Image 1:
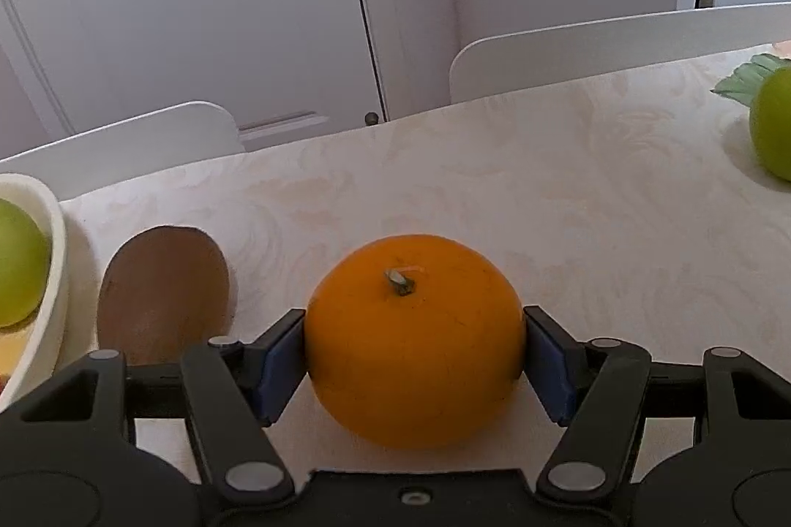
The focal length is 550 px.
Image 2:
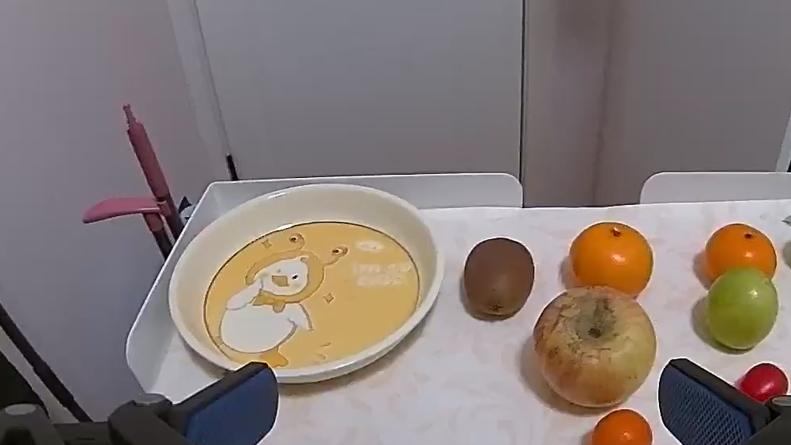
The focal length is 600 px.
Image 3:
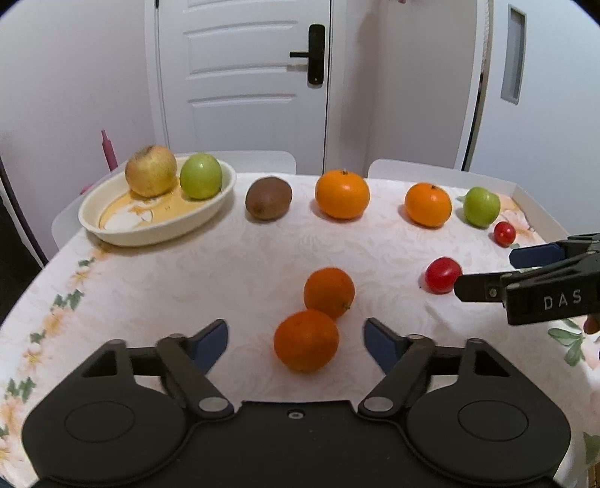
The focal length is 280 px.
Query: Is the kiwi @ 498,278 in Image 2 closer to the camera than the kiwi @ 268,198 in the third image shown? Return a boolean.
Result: false
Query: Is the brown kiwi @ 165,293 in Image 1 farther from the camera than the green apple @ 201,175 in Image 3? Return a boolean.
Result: false
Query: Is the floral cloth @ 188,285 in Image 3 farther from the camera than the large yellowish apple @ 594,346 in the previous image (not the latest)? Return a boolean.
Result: false
